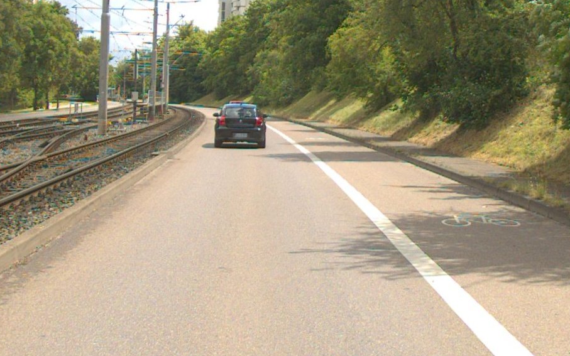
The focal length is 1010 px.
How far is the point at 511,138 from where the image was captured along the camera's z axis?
2590 centimetres

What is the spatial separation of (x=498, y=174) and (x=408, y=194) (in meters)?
3.36

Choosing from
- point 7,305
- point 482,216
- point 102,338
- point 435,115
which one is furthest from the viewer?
point 435,115

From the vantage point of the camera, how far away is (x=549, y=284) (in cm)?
885

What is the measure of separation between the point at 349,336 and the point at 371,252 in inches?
155

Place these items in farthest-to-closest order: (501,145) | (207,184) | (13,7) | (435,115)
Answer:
(13,7), (435,115), (501,145), (207,184)

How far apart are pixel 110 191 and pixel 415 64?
2448 centimetres

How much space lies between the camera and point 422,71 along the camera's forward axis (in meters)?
38.9

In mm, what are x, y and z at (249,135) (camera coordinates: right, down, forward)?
(-1143, -1330, 32834)

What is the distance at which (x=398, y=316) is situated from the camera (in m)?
7.53

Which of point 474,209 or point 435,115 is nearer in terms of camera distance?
point 474,209

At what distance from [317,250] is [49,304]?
3.80 m

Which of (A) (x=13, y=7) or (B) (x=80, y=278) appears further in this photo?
(A) (x=13, y=7)

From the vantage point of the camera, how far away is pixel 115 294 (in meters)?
8.39

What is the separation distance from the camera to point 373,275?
30.5 feet

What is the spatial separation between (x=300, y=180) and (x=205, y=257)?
33.1 feet

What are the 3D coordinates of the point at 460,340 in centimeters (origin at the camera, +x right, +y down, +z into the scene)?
(114, 100, 666)

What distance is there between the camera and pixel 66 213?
12.7 metres

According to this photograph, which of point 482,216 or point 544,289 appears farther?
point 482,216

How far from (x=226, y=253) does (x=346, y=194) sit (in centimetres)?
699

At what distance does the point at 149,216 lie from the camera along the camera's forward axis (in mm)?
13800

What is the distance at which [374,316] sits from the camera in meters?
7.56

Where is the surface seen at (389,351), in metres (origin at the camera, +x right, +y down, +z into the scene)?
(0.66, 1.04, 6.49)
